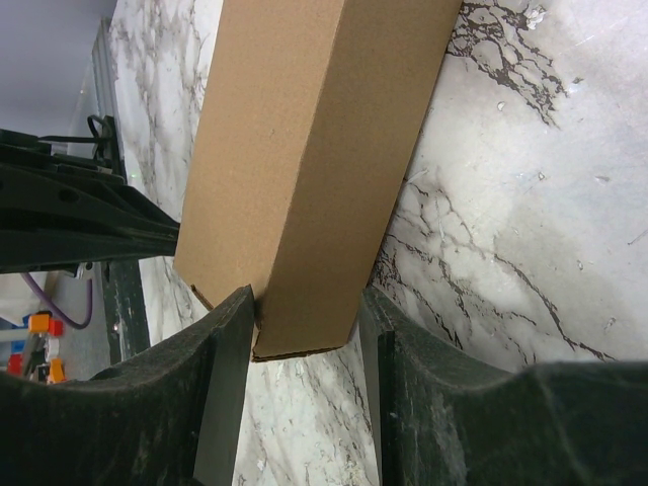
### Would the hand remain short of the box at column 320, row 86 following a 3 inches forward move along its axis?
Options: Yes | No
No

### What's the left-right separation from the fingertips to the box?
0.2 inches right

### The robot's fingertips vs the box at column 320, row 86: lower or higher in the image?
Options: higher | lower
lower

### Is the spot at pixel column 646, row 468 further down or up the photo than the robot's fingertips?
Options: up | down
down

